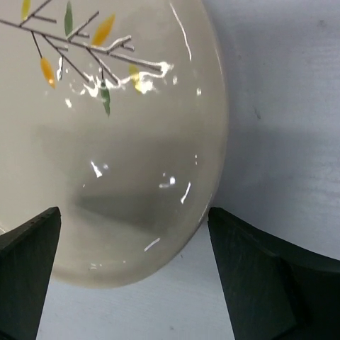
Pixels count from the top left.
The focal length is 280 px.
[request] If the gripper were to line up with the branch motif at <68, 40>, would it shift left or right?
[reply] Left.
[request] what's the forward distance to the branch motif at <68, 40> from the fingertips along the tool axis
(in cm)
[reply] 7.3 centimeters.
